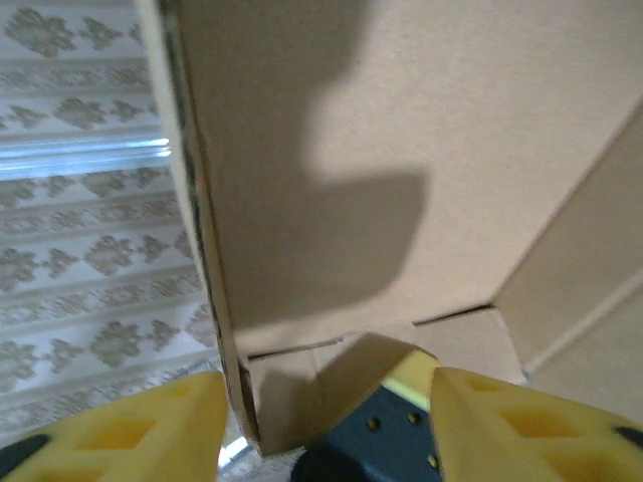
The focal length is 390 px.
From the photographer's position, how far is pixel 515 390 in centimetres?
7.7

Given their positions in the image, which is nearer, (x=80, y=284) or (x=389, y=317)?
(x=389, y=317)

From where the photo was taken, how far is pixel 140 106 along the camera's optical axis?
0.618 meters

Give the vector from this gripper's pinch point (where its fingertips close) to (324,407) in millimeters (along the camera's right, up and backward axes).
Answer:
(-1, -40, -84)

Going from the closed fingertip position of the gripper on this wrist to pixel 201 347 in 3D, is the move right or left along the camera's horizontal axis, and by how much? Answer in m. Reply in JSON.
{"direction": "left", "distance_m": 0.189}

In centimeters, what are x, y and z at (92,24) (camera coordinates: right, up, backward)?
(-28.6, 26.7, -47.9)

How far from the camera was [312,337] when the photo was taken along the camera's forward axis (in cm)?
18.7

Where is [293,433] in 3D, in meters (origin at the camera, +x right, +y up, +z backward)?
(-0.013, -0.084, -0.170)

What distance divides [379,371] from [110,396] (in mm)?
511

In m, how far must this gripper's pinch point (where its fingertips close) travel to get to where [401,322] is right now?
0.114

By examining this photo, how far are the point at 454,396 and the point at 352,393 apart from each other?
0.110 metres

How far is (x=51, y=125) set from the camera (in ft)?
1.981

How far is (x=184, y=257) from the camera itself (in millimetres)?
646

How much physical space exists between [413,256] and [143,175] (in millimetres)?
643

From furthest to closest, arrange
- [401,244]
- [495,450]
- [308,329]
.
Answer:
[308,329] > [401,244] > [495,450]

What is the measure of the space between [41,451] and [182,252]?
2.025 ft

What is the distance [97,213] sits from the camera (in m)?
0.642

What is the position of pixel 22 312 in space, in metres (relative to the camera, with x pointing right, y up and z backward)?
(-0.439, -0.105, -0.563)

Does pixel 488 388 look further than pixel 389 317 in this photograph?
No

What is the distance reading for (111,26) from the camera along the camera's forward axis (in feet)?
1.600

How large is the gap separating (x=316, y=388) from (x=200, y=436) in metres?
0.108

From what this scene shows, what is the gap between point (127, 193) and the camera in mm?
665

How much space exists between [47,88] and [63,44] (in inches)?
3.35

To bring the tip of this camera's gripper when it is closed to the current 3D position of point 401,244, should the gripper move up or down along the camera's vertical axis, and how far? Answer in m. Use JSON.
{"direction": "up", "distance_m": 0.034}

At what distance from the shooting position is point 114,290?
1.977 feet

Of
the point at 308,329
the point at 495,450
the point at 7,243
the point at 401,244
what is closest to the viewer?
the point at 495,450

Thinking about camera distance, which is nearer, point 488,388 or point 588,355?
point 488,388
